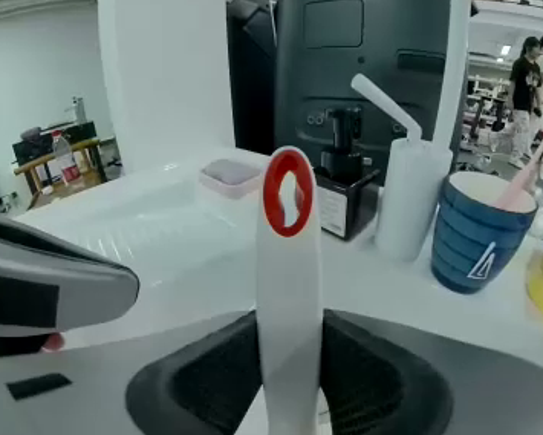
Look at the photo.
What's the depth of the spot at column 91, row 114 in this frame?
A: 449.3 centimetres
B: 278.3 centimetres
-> B
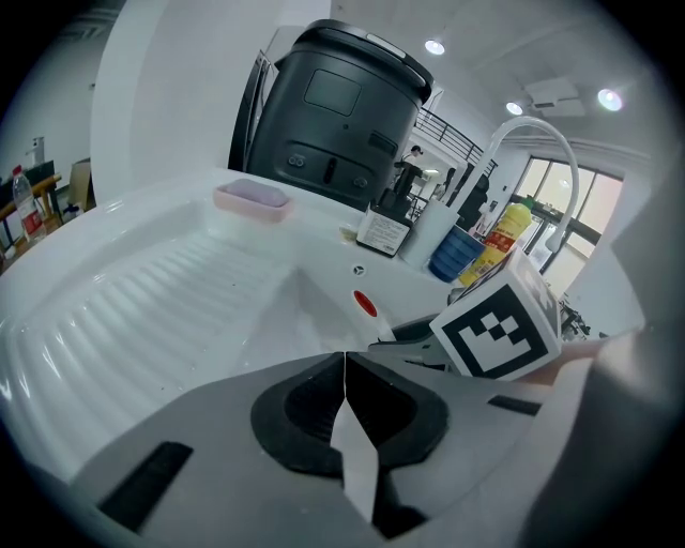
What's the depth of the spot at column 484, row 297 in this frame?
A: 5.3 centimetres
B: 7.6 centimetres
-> B
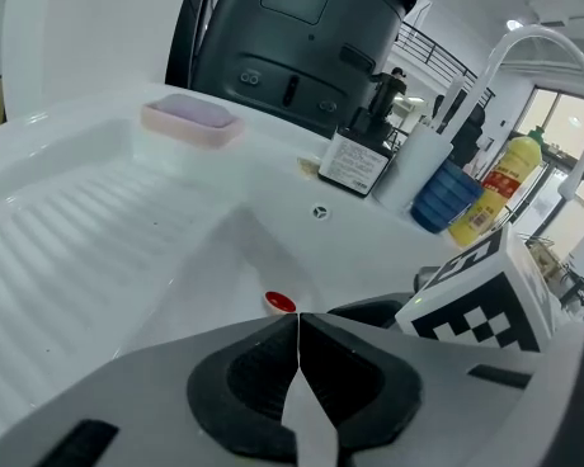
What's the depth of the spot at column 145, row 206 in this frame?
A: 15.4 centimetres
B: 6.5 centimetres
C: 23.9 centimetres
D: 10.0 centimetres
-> A
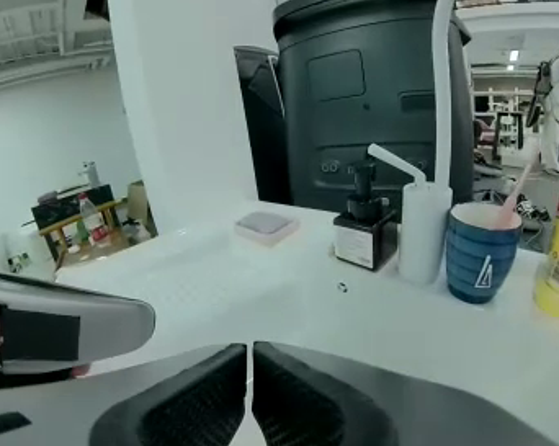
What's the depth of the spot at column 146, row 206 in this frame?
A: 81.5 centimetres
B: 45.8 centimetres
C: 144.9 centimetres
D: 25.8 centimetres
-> C
